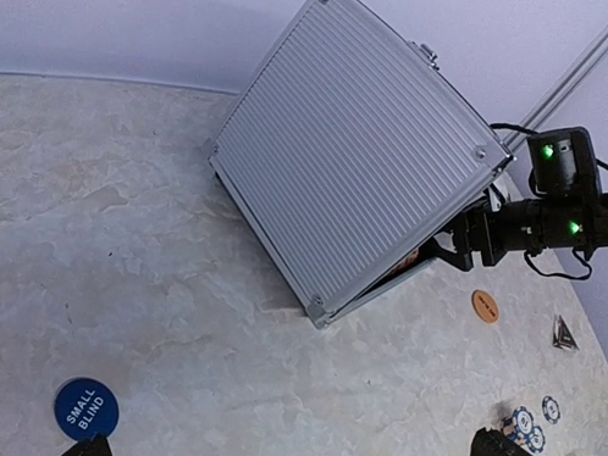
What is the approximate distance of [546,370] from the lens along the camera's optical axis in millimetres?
530

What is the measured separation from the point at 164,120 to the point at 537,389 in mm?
592

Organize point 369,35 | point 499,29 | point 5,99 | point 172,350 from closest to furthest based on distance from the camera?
point 369,35
point 172,350
point 5,99
point 499,29

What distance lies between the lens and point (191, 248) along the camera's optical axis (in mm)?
395

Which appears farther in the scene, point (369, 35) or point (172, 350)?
point (172, 350)

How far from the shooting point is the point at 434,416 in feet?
1.310

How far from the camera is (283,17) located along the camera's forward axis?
20.52 inches

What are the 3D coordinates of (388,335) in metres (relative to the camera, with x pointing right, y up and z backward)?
(0.090, -0.112, -0.437)

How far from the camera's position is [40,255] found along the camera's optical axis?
1.045 ft

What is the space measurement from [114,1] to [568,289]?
2.778 feet

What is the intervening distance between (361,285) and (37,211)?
29.3 cm

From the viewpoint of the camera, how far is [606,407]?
21.61 inches

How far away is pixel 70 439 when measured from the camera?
0.812 ft

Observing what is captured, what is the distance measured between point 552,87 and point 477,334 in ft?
2.007

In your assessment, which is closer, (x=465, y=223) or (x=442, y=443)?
(x=442, y=443)

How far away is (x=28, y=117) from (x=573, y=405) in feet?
2.638

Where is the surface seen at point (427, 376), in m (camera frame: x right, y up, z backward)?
(0.133, -0.156, -0.428)

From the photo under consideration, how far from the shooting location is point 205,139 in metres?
0.492

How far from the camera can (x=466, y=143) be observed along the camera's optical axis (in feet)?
0.877

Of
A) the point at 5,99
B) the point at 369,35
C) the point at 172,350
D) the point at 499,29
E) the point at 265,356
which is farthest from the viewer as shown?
the point at 499,29

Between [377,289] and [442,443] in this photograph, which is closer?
[442,443]

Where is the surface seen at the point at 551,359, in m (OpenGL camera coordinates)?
(0.370, -0.189, -0.550)

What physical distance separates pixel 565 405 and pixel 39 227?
68.5 cm
